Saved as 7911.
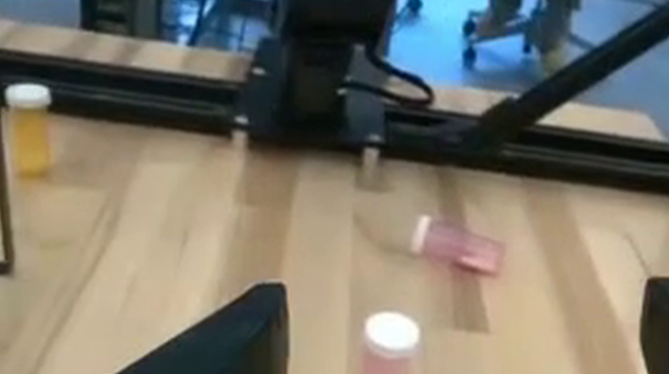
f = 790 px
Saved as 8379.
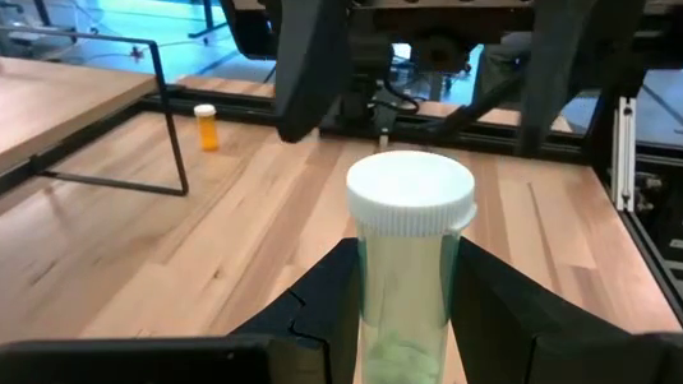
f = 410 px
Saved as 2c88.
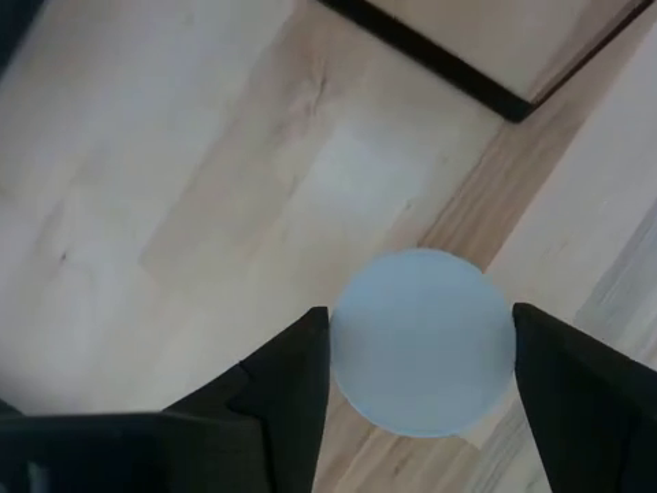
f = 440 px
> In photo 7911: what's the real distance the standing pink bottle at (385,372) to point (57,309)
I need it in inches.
about 7.6 inches
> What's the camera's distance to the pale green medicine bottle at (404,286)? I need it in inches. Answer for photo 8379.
about 3.4 inches
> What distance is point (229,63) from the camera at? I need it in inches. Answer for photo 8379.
about 135.1 inches
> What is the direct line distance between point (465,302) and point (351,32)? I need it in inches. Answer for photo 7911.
about 9.4 inches
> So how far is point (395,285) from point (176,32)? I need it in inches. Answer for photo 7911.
about 80.5 inches
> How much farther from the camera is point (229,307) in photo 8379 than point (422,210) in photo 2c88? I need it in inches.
6.8 inches
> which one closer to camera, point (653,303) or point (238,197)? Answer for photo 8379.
point (653,303)
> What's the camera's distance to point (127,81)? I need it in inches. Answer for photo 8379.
about 16.0 inches
